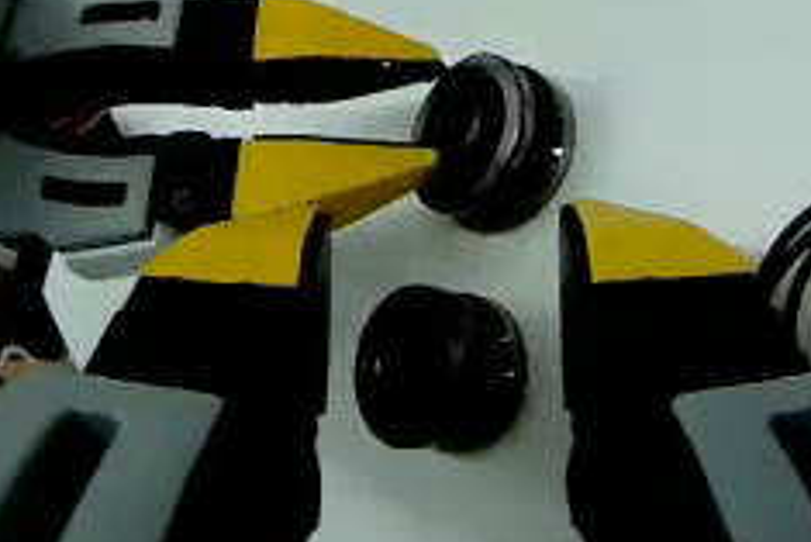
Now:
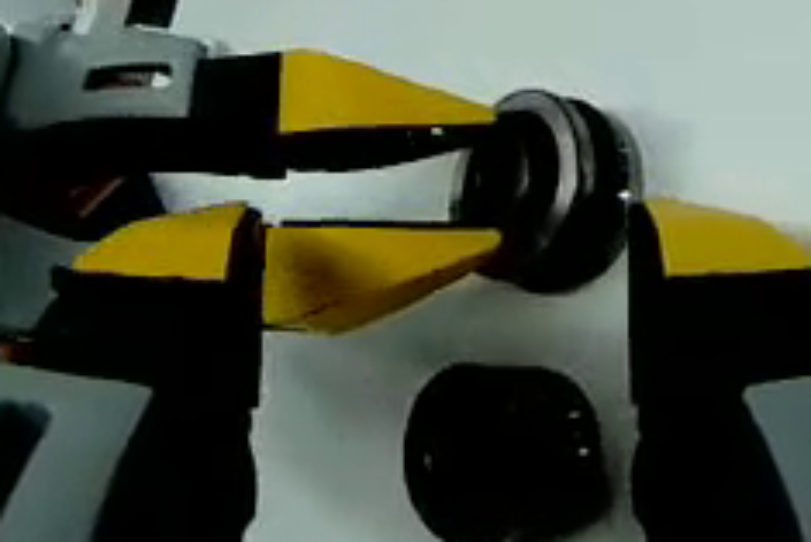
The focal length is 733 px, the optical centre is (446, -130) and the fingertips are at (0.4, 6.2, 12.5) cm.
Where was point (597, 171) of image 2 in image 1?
[536, 127]
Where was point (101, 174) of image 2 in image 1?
[99, 109]
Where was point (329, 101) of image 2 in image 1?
[299, 36]
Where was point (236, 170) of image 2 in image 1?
[210, 102]
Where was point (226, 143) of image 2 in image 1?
[206, 69]
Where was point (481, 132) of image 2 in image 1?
[432, 69]
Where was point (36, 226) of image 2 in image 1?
[29, 142]
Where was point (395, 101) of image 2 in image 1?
[356, 39]
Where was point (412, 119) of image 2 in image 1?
[369, 53]
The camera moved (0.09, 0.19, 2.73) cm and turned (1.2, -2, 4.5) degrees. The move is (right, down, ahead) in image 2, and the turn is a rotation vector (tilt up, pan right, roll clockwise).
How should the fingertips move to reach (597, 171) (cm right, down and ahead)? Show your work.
In image 1: (536, 127)
Lens distortion: too large to triangulate
Depth ≈ 12.7 cm
Right of the camera ≈ 2.8 cm
Down from the camera ≈ 5.6 cm
Offset = (right, down, depth) − fingertips = (2.8, 5.6, 12.7) − (0.4, 6.2, 12.5) = (2.4, -0.6, 0.2) cm
Between the fingers? maybe
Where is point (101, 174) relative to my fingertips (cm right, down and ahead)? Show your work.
In image 1: (99, 109)
Lens distortion: too large to triangulate
Depth ≈ 16.4 cm
Right of the camera ≈ -9.0 cm
Down from the camera ≈ 7.9 cm
Offset = (right, down, depth) − fingertips = (-9.0, 7.9, 16.4) − (0.4, 6.2, 12.5) = (-9.4, 1.7, 3.9) cm
Between the fingers? no
